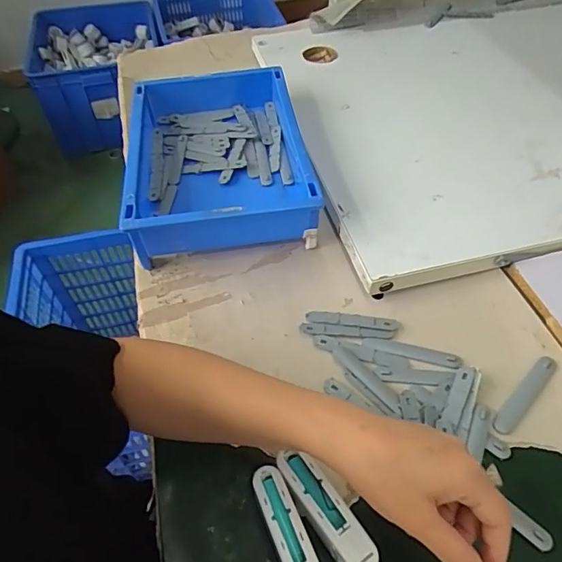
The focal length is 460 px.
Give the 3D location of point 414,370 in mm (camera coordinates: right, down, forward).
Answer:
(131, 87, 451)

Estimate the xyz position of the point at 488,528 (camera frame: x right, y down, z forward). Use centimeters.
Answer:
(12.9, 15.3, 28.6)

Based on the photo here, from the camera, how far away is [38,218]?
1.534 meters

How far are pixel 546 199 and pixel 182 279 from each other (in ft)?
1.454

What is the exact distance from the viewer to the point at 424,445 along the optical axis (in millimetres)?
283

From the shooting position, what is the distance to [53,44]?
183.8 centimetres

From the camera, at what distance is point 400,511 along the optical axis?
0.913 feet

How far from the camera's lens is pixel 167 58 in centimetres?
91.0

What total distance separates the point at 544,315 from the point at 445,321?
0.099 metres

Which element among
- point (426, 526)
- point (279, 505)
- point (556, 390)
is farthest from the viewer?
point (556, 390)

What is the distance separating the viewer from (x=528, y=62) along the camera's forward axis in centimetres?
78.3

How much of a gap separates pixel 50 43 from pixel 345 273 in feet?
6.231

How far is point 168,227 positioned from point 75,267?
27.91 inches

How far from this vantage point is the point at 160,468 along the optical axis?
40.4cm

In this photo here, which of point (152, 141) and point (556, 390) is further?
point (152, 141)

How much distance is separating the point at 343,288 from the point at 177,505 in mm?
271

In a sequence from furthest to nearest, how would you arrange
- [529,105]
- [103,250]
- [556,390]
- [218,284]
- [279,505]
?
1. [103,250]
2. [529,105]
3. [218,284]
4. [556,390]
5. [279,505]

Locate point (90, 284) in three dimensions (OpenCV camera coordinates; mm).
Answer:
(-472, 9, 1142)

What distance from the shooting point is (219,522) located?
374 millimetres

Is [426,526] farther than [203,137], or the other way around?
[203,137]

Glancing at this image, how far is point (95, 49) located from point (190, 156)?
5.601 ft

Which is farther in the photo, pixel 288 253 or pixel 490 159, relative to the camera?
pixel 490 159

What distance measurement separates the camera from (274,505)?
1.128 ft
